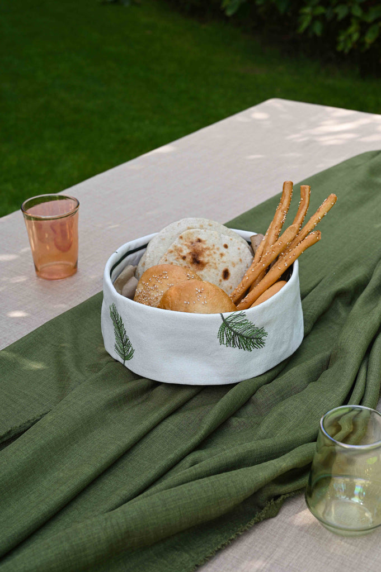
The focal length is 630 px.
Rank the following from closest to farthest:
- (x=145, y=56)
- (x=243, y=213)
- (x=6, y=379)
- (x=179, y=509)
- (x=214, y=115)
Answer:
(x=179, y=509)
(x=6, y=379)
(x=243, y=213)
(x=214, y=115)
(x=145, y=56)

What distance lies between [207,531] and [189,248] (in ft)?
1.14

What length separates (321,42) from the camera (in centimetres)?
372

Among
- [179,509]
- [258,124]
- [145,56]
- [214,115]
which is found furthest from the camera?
[145,56]

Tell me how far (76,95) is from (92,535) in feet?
10.9

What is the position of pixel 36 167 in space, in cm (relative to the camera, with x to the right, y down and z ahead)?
(-68, -53, 278)

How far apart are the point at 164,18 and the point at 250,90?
1.39 meters

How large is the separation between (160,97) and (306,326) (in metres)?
2.95

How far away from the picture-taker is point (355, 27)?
3186mm

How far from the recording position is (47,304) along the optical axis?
92cm

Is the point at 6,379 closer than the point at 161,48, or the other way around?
the point at 6,379

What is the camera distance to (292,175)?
1369 millimetres

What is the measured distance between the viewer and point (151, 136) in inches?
121

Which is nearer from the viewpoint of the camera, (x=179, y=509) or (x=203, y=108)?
(x=179, y=509)

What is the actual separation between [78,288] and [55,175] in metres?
1.86

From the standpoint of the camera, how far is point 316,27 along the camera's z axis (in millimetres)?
3266

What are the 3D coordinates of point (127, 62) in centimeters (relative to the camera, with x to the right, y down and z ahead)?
(-40, -141, 395)

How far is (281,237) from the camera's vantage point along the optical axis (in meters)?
0.79

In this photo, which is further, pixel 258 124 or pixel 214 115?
pixel 214 115

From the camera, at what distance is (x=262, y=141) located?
5.12ft

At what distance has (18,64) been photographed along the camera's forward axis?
3.88 metres

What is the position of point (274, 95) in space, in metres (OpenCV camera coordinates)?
(0.46, -1.06, 3.47)

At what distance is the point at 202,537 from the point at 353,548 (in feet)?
0.43
